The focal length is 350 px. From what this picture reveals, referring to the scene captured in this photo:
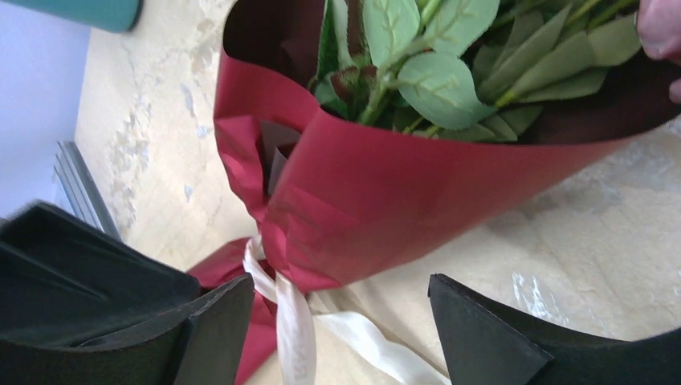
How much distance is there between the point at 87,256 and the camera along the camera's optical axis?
15.5 cm

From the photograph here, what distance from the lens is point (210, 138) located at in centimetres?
33.3

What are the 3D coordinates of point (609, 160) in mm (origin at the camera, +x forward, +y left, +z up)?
(147, -112, 15)

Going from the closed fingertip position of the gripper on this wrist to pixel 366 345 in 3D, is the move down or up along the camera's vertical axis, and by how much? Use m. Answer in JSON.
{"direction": "down", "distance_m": 0.065}

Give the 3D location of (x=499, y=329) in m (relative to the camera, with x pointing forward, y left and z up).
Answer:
(0.083, -0.037, -0.032)

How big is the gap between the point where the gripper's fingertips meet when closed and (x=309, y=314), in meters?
0.088

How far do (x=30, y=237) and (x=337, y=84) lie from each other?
0.510 feet

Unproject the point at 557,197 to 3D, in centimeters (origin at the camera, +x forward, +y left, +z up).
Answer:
(16.0, -9.8, 0.0)

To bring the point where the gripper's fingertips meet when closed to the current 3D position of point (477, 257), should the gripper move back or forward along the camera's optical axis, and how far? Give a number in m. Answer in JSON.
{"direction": "forward", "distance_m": 0.039}

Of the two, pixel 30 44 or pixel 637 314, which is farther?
pixel 30 44

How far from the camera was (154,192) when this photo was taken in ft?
1.367

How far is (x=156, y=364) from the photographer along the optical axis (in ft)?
0.230

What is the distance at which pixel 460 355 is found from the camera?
0.110 metres

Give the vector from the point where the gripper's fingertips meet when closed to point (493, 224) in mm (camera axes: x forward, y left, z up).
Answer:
(33, -78, 21)

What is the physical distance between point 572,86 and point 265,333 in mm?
258

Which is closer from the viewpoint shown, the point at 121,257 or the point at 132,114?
the point at 121,257

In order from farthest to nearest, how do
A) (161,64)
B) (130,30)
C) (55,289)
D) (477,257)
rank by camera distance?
(130,30)
(161,64)
(477,257)
(55,289)

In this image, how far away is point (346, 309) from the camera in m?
0.245

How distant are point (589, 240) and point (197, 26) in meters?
0.358

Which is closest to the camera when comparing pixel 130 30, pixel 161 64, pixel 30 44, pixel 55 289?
pixel 55 289

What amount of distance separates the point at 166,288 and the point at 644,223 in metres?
0.207

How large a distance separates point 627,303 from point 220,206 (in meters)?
0.305

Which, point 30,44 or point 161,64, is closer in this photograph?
point 161,64

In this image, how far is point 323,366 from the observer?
0.263 m

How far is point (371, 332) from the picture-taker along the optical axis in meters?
0.232

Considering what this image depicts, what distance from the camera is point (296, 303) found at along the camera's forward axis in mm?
217

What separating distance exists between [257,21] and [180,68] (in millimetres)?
234
